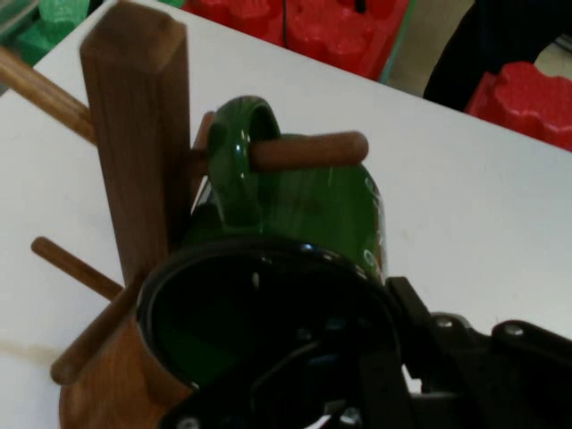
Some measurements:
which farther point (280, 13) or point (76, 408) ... point (280, 13)
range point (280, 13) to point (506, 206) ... 43 centimetres
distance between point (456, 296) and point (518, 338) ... 37 centimetres
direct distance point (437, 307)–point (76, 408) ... 30 centimetres
